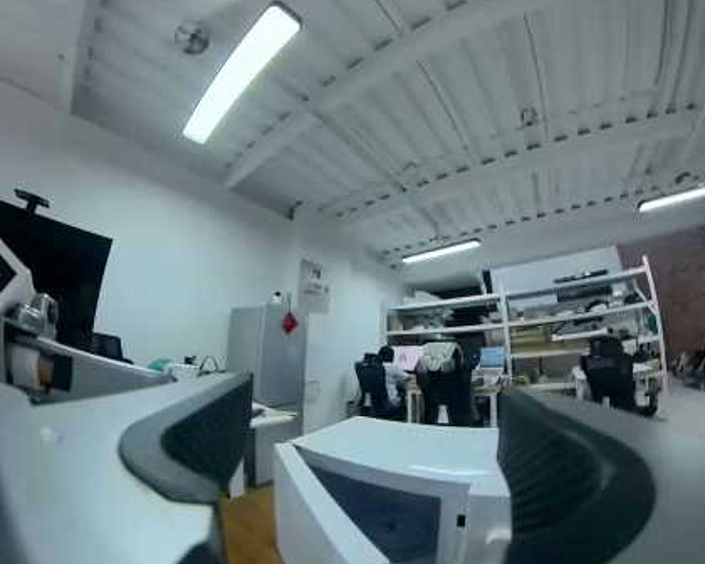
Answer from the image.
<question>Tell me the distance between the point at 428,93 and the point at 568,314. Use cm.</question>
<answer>347.8 centimetres</answer>
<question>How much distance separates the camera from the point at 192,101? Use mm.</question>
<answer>1765 millimetres</answer>
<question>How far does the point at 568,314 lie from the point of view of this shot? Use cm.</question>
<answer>293.8 centimetres</answer>
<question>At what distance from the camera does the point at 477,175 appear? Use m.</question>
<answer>2.658 metres</answer>
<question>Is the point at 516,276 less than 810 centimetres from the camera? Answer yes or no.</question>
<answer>yes</answer>
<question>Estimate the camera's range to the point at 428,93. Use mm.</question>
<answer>1806 millimetres</answer>
